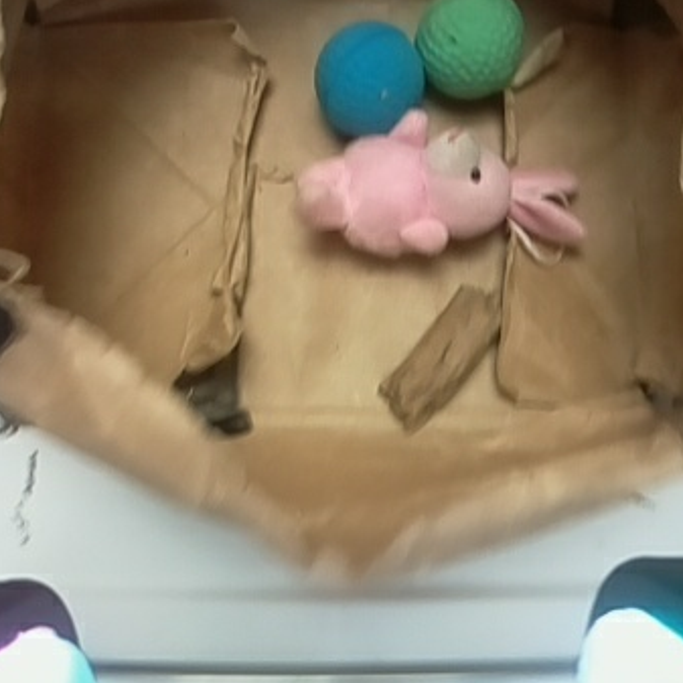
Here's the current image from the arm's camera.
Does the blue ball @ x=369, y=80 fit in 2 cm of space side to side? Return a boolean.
False
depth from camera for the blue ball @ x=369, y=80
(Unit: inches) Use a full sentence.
The distance from the camera to the blue ball @ x=369, y=80 is 9.0 in.
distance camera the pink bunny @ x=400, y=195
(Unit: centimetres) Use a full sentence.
The camera sees the pink bunny @ x=400, y=195 at a depth of 23.3 cm.
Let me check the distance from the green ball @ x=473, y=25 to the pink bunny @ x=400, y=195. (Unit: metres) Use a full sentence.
The vector from the green ball @ x=473, y=25 to the pink bunny @ x=400, y=195 has a length of 0.064 m.
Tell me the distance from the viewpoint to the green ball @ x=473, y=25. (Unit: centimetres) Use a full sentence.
The z-distance from the camera to the green ball @ x=473, y=25 is 22.8 cm.
